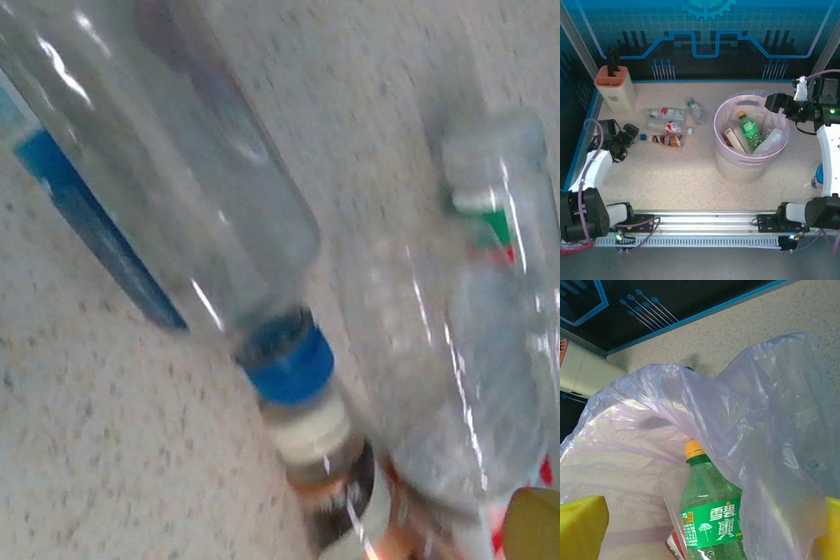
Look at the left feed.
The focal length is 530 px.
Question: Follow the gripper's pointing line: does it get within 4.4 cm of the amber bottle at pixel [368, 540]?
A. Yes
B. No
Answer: B

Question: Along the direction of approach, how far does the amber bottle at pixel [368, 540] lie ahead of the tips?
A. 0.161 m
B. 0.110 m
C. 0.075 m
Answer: C

